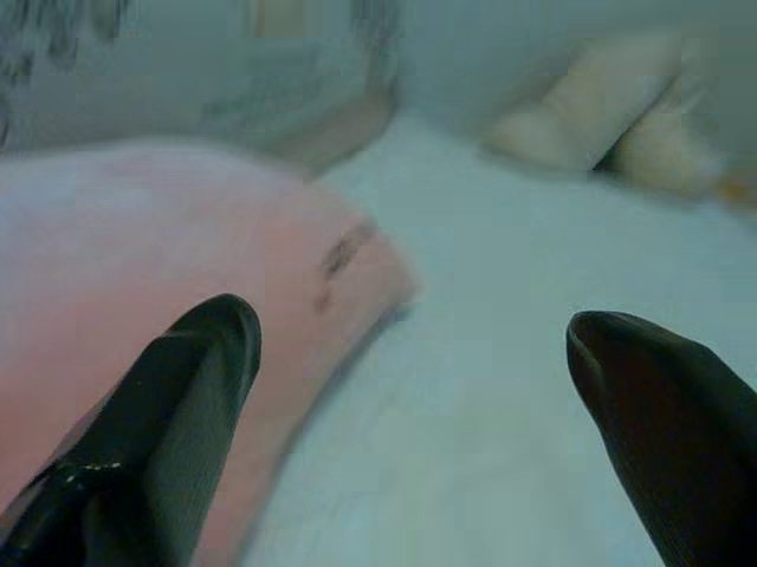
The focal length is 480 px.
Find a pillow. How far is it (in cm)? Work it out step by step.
Position in the image: (565, 130)
Endpoints: (526, 161), (677, 32)
Size in the image = √((677 - 526)² + (161 - 32)²) = 199 px
True size ≈ 36.2 cm
Distance = focal length × true size / size in the image = 480 × 36.2 / 199 = 87.3 cm
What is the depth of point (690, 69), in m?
0.883
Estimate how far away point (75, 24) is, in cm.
33.1
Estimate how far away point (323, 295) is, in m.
0.285
